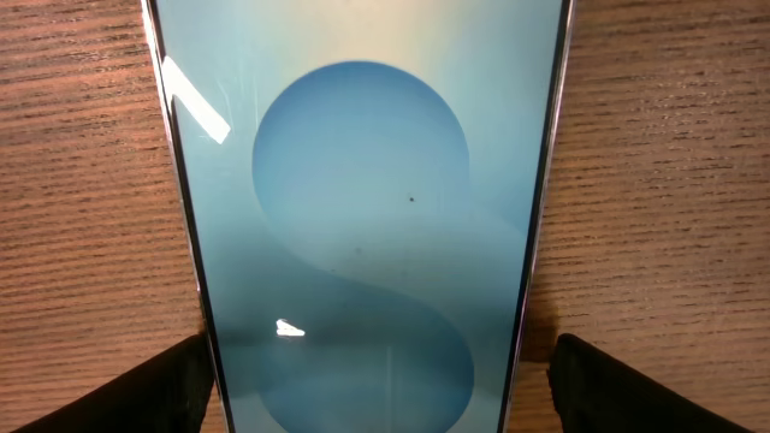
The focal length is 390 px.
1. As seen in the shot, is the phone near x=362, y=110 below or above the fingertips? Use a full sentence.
The phone near x=362, y=110 appears above the fingertips in the shot.
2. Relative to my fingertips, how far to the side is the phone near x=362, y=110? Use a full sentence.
For the fingers to line up with the phone, the hand should shift 0.3 cm to the left.
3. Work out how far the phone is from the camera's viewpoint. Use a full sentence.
The phone appears at a camera distance of 7.4 cm.
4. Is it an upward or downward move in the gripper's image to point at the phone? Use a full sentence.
To line up on the phone, the camera view shows the gripper should go up.
